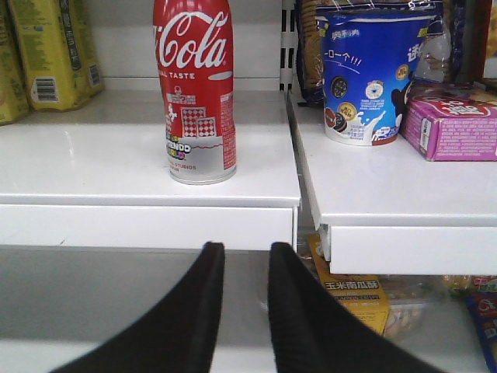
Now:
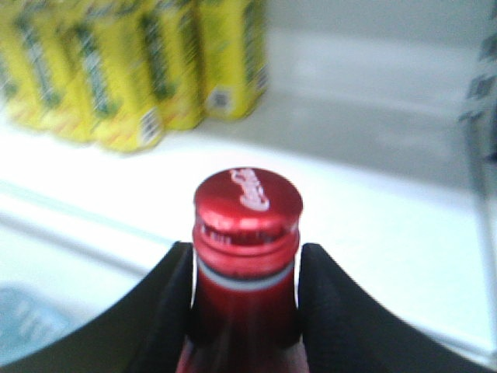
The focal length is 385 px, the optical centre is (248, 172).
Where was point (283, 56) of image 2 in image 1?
[112, 57]
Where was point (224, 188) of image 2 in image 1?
moved
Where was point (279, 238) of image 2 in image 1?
moved
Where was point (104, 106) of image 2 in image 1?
out of view
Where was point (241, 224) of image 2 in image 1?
out of view
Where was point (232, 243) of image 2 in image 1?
out of view
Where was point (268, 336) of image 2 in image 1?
moved
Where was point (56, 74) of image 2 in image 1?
out of view
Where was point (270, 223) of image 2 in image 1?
out of view
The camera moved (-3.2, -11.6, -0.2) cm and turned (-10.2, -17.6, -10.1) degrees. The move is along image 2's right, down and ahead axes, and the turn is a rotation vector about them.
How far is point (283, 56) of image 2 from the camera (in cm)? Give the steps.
Match in image 1: (112, 57)
Lens distortion: small
Corrected for the turn = (112, 57) rotated by (10.2, 17.6, 10.1) degrees = (258, -27)
Disparity in y = -27 - 56 = -83 px
Pixels from centre = -27 - 172 = -199 px
Depth = (focal length · move down - pixels from centre · move ahead) / disparity = (385 · (-11.6) - (-199) · (-0.2)) / (-83) = (-4466 - 39.8) / (-83) = -4505.8 / (-83) = 54.3 cm
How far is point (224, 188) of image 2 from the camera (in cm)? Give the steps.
Match in image 1: it moved, so can't triangulate
Depth by eye ≈ 10.2 cm
